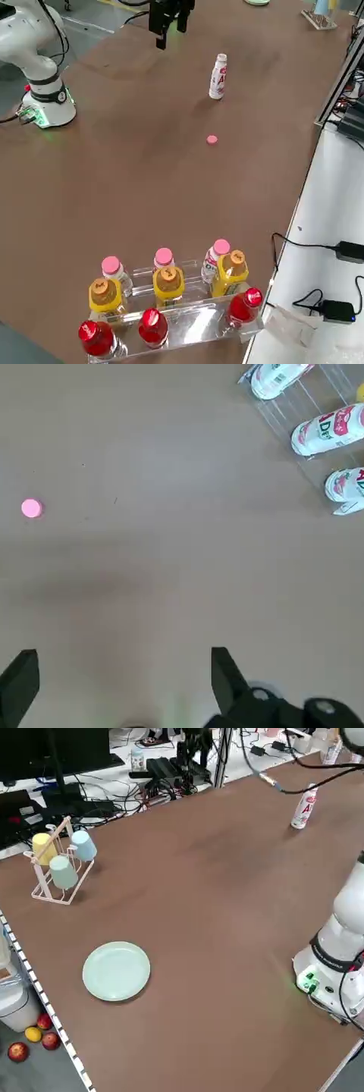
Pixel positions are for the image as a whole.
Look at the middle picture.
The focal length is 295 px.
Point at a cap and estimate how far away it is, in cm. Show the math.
Pixel: (30, 508)
Edges: (24, 501), (39, 515)
Size in the image = √((39 − 24)² + (515 − 501)²) = 21 px
Real size ≈ 4.3 cm
Distance = focal length × real size ÷ size in the image = 295 × 4.3 ÷ 21 = 60.4 cm
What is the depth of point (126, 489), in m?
0.61
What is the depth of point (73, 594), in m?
0.65
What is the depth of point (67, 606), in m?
0.66
